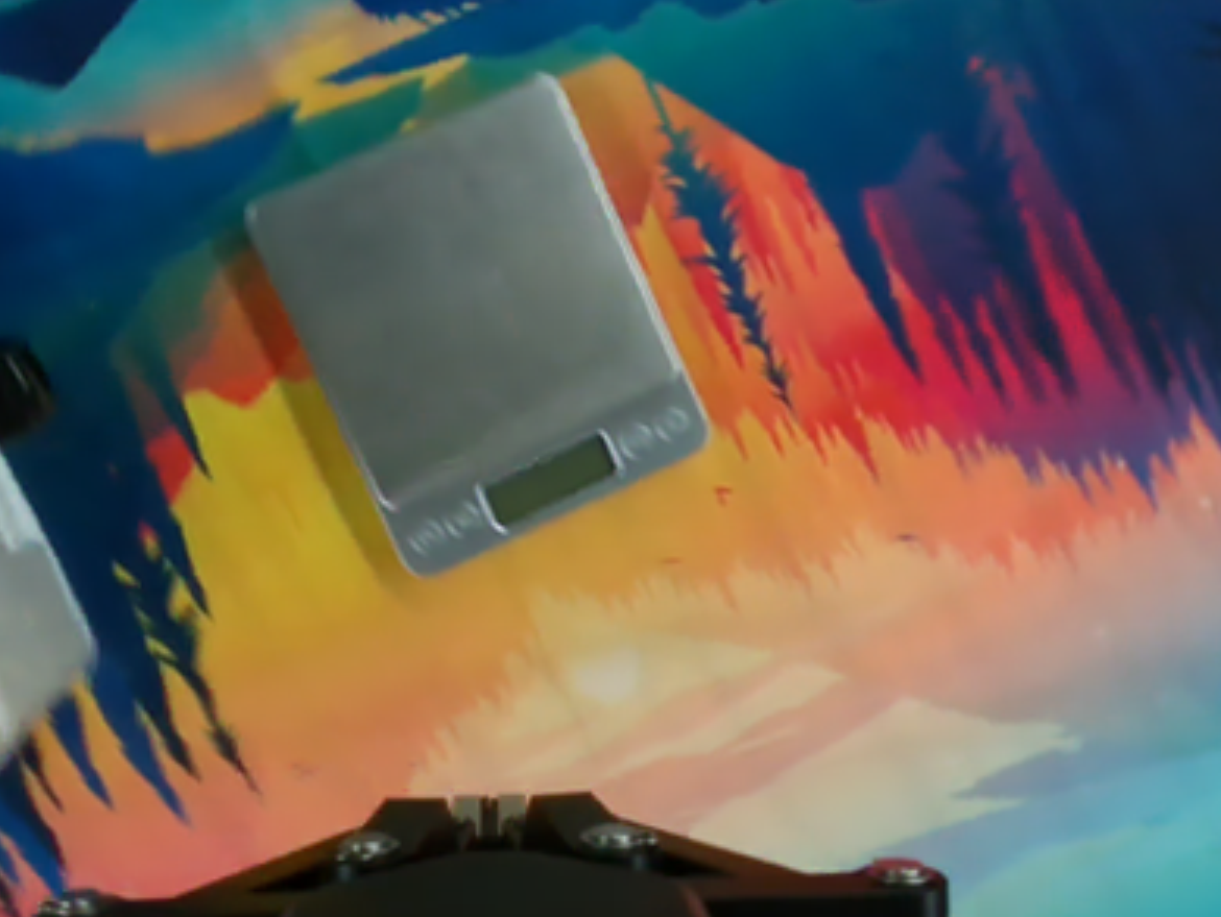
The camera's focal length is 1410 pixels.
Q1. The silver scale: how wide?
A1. 9.4 centimeters

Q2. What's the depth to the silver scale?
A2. 39.5 centimeters

